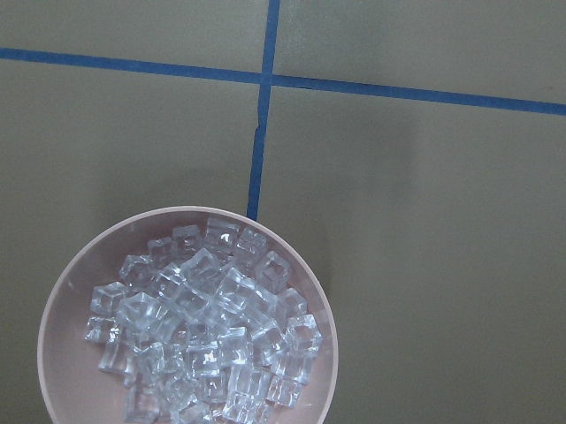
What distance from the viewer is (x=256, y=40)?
377 mm

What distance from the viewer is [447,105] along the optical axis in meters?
0.38

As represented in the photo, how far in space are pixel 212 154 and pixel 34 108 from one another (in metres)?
0.17

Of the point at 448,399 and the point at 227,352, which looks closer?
the point at 227,352

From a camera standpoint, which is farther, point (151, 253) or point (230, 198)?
point (230, 198)

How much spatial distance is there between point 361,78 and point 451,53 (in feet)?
0.29

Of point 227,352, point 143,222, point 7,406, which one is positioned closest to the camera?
point 143,222

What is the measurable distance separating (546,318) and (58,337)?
413 millimetres

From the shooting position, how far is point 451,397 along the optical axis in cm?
37.6

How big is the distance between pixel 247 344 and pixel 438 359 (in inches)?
7.25

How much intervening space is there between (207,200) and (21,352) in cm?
21.8

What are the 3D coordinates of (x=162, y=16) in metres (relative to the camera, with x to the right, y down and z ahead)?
(-0.112, -0.179, 0.376)

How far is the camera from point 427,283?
37.6 cm

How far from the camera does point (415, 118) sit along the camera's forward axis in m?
0.38

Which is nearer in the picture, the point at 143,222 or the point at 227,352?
the point at 143,222

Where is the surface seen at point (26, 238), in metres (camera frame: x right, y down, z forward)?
(-0.236, 0.025, 0.373)

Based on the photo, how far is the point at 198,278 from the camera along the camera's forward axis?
1.040 feet

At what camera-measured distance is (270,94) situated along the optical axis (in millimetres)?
376

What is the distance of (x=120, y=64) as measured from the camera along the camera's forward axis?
0.38m

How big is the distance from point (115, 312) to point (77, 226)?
0.333 feet

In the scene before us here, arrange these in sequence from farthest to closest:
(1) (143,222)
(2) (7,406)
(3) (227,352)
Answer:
(2) (7,406)
(3) (227,352)
(1) (143,222)

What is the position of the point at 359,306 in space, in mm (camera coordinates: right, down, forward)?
(69, 88, 375)

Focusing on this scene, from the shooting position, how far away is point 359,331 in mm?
375
